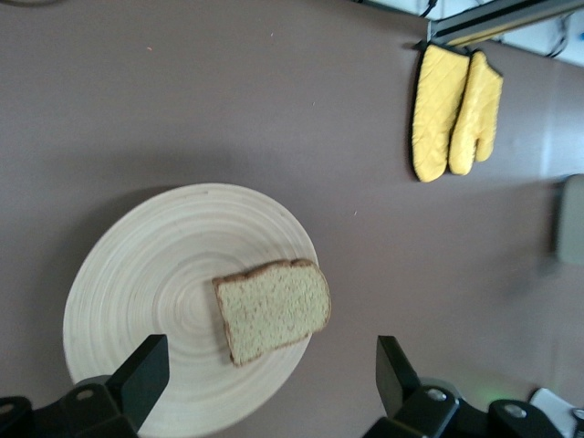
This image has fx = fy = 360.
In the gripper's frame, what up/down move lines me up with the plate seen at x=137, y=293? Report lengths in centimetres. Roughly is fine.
3 cm down
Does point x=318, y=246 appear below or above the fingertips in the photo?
above
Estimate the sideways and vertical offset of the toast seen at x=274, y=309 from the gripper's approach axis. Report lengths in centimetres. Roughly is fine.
2 cm left, 8 cm down
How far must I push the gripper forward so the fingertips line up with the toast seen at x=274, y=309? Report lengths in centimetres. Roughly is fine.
29 cm
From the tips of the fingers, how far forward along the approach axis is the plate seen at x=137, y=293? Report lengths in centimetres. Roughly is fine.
21 cm
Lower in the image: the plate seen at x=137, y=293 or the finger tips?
the finger tips
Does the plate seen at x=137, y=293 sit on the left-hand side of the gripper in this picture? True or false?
true
